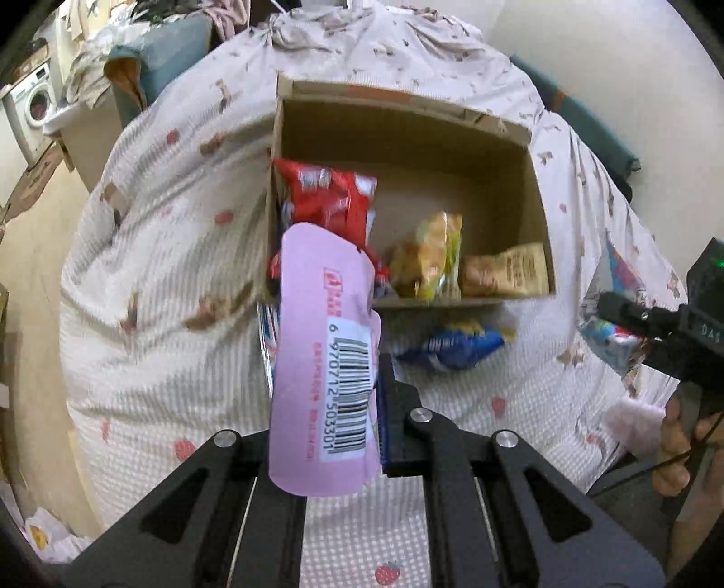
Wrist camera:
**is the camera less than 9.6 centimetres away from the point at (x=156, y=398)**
no

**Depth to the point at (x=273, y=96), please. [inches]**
It's 15.0 inches away.

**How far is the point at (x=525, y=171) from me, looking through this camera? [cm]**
Somewhere near 26.8 centimetres.

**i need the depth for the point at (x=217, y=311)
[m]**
Roughly 0.244 metres from the viewpoint.

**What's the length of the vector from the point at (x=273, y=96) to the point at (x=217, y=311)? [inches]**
It's about 15.0 inches.

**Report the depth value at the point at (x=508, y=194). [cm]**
The camera is 30.4 centimetres from the point at (x=508, y=194).

